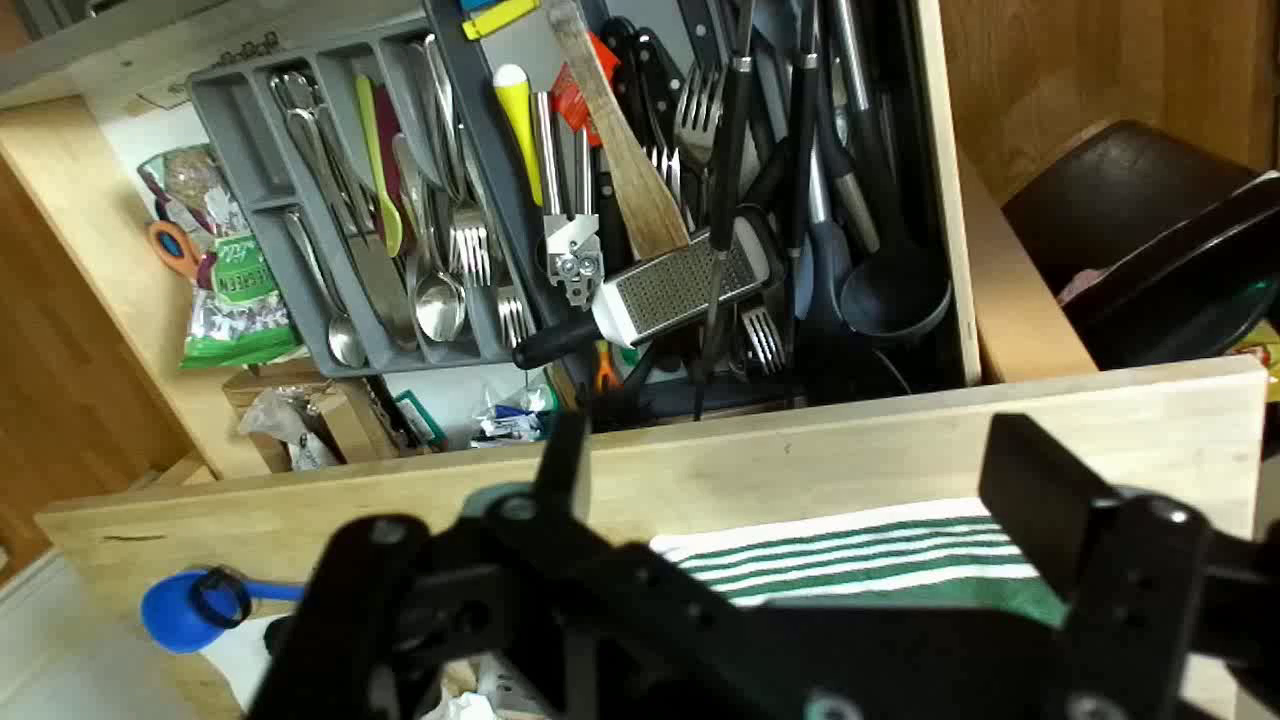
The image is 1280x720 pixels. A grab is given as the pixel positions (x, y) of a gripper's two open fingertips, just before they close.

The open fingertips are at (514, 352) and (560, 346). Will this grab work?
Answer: No

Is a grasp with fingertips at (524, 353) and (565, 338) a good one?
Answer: No

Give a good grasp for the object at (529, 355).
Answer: [[530, 323], [558, 368]]

